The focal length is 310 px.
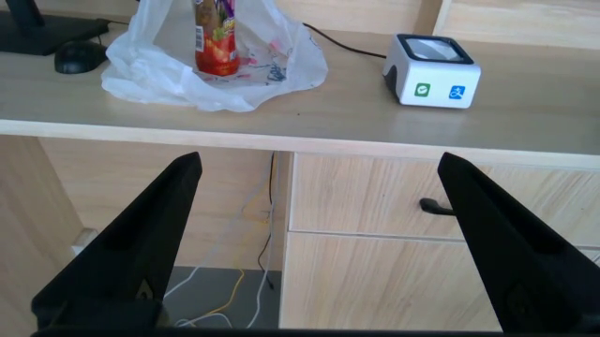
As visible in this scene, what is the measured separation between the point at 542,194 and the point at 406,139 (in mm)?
195

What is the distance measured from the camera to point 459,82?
38.2 centimetres

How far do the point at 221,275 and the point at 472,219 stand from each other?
47.31 inches

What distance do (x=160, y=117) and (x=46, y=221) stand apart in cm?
87.6

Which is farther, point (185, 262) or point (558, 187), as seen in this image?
point (185, 262)

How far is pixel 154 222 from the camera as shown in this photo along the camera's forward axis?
0.086 meters

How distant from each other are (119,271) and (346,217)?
0.346 m

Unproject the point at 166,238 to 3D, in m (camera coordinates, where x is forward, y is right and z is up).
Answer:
(0.092, -0.040, -0.018)

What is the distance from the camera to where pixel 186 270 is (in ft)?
3.965

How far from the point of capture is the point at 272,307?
1.120 m

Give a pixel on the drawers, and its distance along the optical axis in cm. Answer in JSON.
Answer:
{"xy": [375, 201], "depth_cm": 38.2}

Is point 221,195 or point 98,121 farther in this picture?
point 221,195

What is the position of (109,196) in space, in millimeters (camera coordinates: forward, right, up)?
(1010, -625, -59)

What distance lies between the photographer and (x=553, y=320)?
69mm

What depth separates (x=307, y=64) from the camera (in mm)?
423

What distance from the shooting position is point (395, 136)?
0.337 meters

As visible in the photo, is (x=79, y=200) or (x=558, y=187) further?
(x=79, y=200)

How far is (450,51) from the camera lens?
407mm
